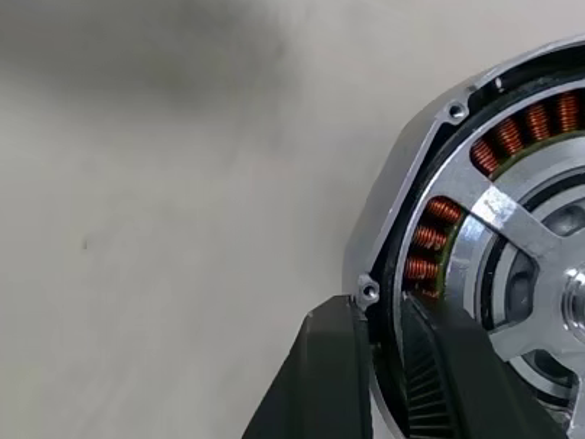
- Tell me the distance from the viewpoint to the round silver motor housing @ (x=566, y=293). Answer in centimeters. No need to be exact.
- Around 9 centimeters.
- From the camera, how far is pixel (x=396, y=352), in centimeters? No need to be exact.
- Somewhere near 10 centimeters.
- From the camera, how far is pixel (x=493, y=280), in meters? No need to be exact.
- The camera is 0.09 meters from pixel (x=493, y=280).
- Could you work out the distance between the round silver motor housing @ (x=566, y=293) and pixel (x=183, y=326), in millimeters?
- ~76 millimeters
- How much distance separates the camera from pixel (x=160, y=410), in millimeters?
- The camera is 120 millimeters from pixel (x=160, y=410).
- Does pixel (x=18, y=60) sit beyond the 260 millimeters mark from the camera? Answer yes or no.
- No.
